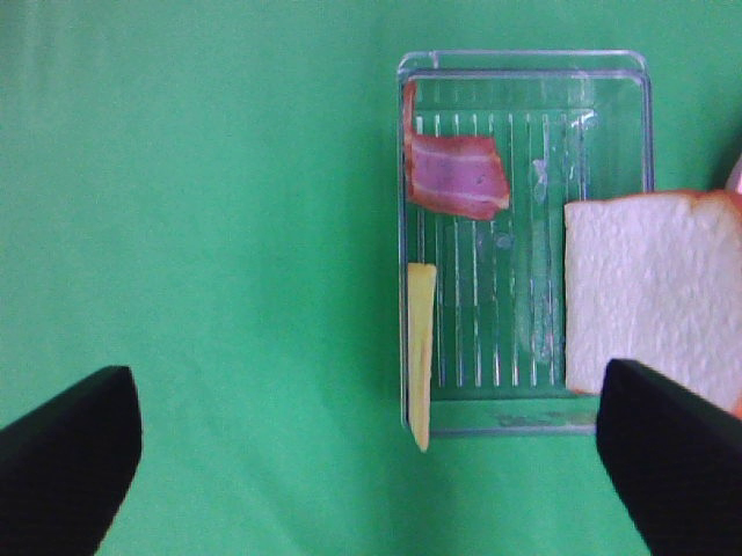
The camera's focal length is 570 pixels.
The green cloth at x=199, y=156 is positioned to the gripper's left.
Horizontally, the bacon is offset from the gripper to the right.
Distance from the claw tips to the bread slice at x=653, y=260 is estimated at 0.199 meters.
